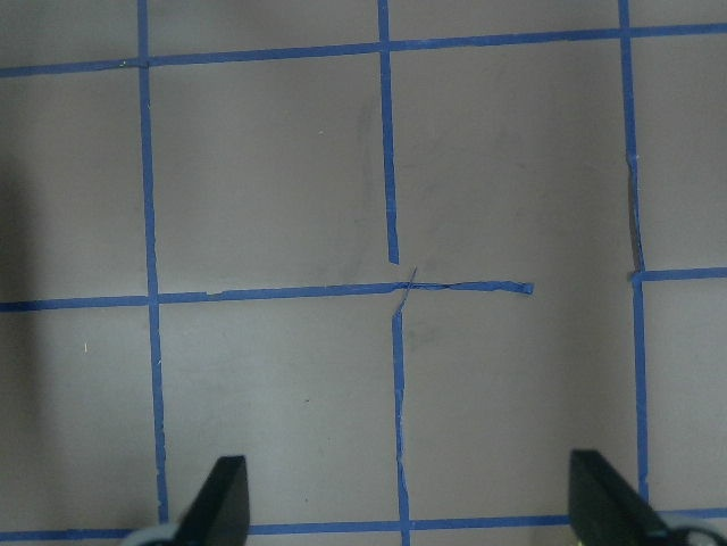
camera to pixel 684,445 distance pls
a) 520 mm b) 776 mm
a
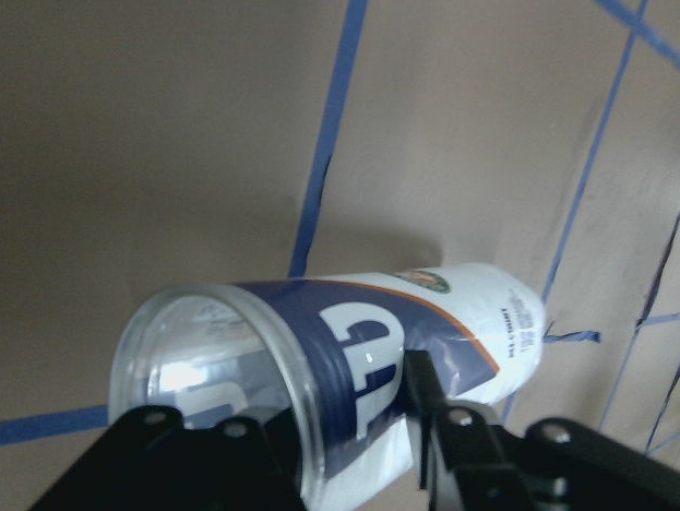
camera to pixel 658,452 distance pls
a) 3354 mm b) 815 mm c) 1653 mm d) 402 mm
b
